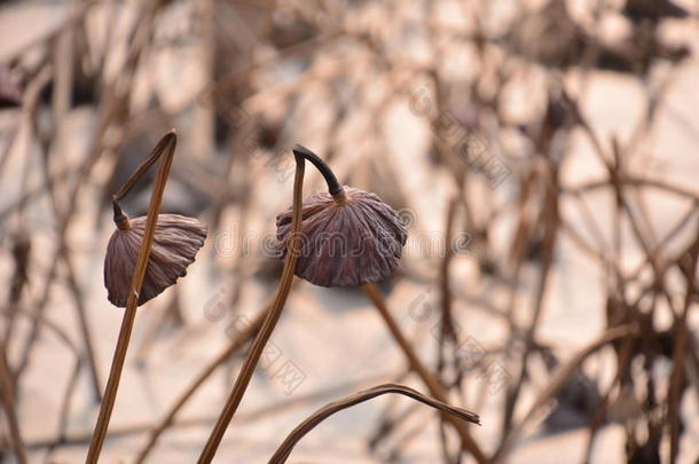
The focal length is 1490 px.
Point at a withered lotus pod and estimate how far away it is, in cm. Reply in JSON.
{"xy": [344, 234], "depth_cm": 97.7}
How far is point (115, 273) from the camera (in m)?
1.023
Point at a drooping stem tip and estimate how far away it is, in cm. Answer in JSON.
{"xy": [323, 172], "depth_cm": 97.2}
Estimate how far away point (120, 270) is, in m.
1.021
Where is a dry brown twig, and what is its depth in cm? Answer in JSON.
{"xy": [134, 296], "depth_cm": 99.7}
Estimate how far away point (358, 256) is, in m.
0.968
